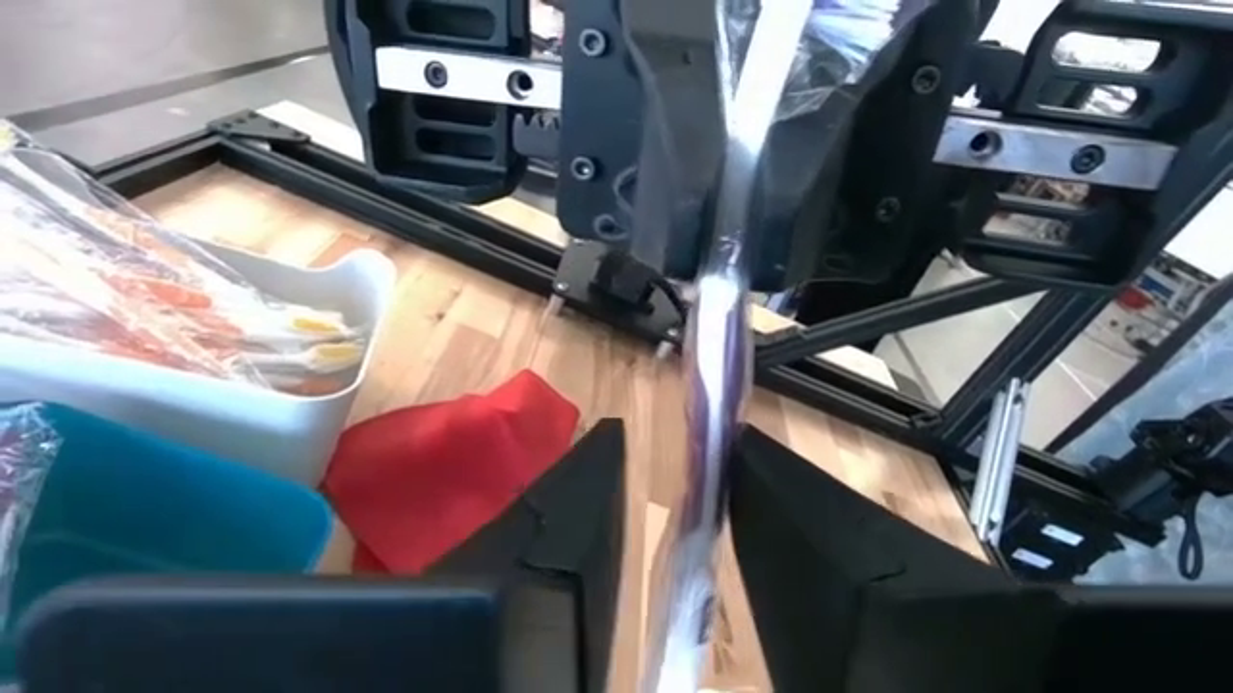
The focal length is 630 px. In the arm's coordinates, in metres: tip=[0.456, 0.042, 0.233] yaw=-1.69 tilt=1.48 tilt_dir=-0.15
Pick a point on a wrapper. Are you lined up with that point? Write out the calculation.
Wrapper: at (709, 366)
Spot straight below the gripper: (678, 460)
Offset right in the image ≈ -0.007 m (measured parallel to the ground, though from here the point appears right of the landing spot)
Offset up in the image ≈ -0.010 m (measured parallel to the ground, though from here the point appears above the landing spot)
Image right, in the arm's axes = (cos(yaw), sin(yaw)) = (cos(-1.69), sin(-1.69)) = (-0.119, -0.993)
Image up, in the arm's axes = (-sin(yaw), cos(yaw)) = (0.993, -0.119)
Move = offset right · image right + offset up · image up = -0.007 · (-0.119, -0.993) + (-0.010) · (0.993, -0.119) = (-0.009, 0.008) m
New position = tip + move = (0.456, 0.042) + (-0.009, 0.008) = (0.447, 0.050) m
Distance to move = √((-0.009)² + 0.008²) = 0.012 m
Lined up (within 0.02 m)? 0.012 < 0.02, so yes
